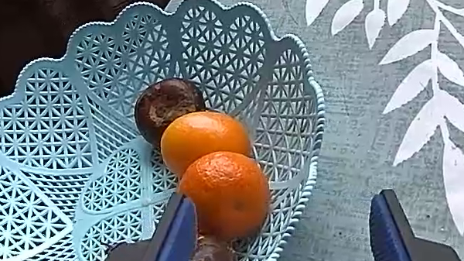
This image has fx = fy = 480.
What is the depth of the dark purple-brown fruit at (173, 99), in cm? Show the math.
Actual size ≈ 4.1 cm
Opposite edges: (137, 127), (194, 84)
Apparent size = √((194 − 137)² + (127 − 84)²) = 71 px
Depth = focal length × actual size ÷ apparent size = 480 × 4.1 ÷ 71 = 27.7 cm
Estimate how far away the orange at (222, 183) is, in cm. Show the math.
Actual size ≈ 3.9 cm
Opposite edges: (208, 153), (247, 234)
Apparent size = √((247 − 208)² + (234 − 153)²) = 90 px
Depth = focal length × actual size ÷ apparent size = 480 × 3.9 ÷ 90 = 20.8 cm
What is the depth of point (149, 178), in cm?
25.9
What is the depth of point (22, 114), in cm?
27.5
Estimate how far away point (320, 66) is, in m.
0.280
